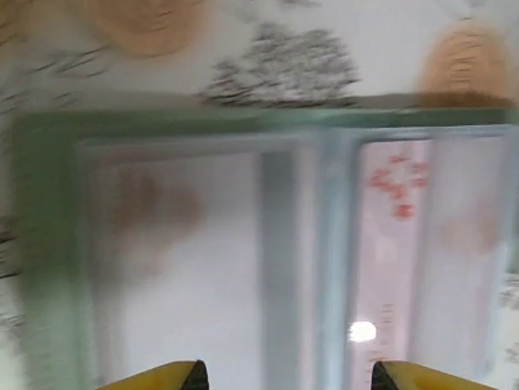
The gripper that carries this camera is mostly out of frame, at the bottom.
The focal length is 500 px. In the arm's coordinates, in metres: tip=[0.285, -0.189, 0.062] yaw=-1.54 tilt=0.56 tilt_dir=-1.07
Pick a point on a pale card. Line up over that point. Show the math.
Pale card: at (399, 251)
Spot straight below the gripper: (200, 295)
Gap right in the picture: about 0.064 m
Gap up in the picture: about 0.003 m
Picture right, in the arm's axes = (cos(yaw), sin(yaw)) = (cos(-1.54), sin(-1.54)) = (0.031, -1.000)
Picture up, in the arm's axes = (-sin(yaw), cos(yaw)) = (1.000, 0.031)
Move = gap right * picture right + gap up * picture up = 0.064 * (0.031, -1.000) + 0.003 * (1.000, 0.031) = (0.005, -0.064) m
Target = tip + move = (0.285, -0.189) + (0.005, -0.064) = (0.290, -0.253) m
Distance to move = sqrt(0.005^2 + (-0.064)^2) = 0.064 m
Lined up to begin with (within 0.02 m)? 0.064 >= 0.02, so no
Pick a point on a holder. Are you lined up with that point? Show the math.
Holder: at (44, 251)
Spot straight below the gripper: (200, 295)
Gap right in the picture: about -0.036 m
Gap up in the picture: about 0.019 m
Picture right, in the arm's axes = (cos(yaw), sin(yaw)) = (cos(-1.54), sin(-1.54)) = (0.031, -1.000)
Picture up, in the arm's axes = (-sin(yaw), cos(yaw)) = (1.000, 0.031)
Move = gap right * picture right + gap up * picture up = -0.036 * (0.031, -1.000) + 0.019 * (1.000, 0.031) = (0.018, 0.037) m
Target = tip + move = (0.285, -0.189) + (0.018, 0.037) = (0.303, -0.152) m
Distance to move = sqrt(0.018^2 + 0.037^2) = 0.041 m
Lined up (within 0.02 m)? 0.041 >= 0.02, so no
